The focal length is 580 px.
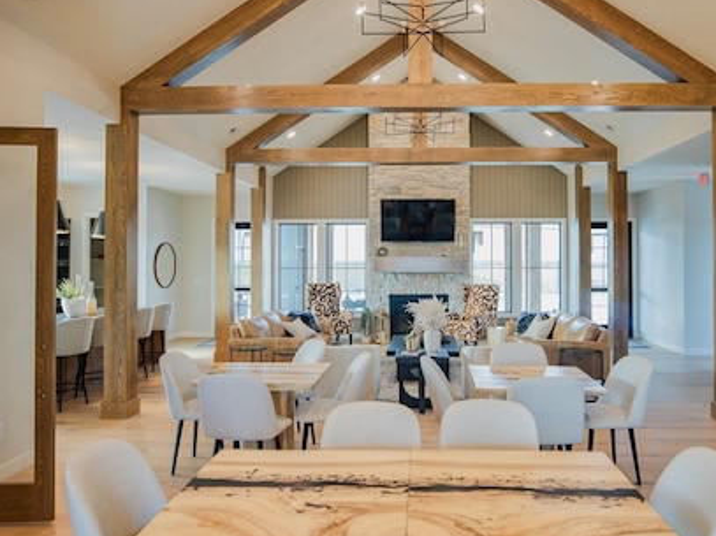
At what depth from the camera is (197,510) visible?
1.67 meters

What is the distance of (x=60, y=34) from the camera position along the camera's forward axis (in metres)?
4.54

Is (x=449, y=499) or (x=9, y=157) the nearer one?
(x=449, y=499)

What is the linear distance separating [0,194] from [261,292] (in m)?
6.22

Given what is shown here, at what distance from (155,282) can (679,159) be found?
8.89 metres

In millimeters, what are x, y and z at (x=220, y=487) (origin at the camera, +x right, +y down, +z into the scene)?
(-425, 691, 1838)

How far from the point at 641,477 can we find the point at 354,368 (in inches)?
81.8

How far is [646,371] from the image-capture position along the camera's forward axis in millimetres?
3510

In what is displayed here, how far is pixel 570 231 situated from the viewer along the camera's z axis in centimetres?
1068

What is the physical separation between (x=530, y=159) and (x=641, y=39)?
10.2 ft

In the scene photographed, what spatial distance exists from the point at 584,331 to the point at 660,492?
476 centimetres

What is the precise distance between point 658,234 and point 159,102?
880cm

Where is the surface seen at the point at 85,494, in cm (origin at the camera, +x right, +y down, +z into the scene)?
(-79, 67, 175)

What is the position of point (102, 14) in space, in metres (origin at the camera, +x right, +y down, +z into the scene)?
(-1.93, -1.93, 4.61)

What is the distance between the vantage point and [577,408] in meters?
3.17

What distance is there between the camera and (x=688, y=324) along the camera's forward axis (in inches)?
360

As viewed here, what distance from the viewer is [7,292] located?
3.91 metres

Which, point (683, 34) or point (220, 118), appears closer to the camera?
point (683, 34)

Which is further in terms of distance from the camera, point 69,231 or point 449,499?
point 69,231

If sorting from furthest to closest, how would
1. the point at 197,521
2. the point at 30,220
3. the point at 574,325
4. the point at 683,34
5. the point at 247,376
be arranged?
the point at 574,325 > the point at 683,34 > the point at 30,220 > the point at 247,376 > the point at 197,521

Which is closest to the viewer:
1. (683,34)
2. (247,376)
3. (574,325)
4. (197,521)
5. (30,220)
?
(197,521)

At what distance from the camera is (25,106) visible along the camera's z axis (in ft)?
14.2

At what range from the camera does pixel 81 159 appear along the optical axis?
803 cm
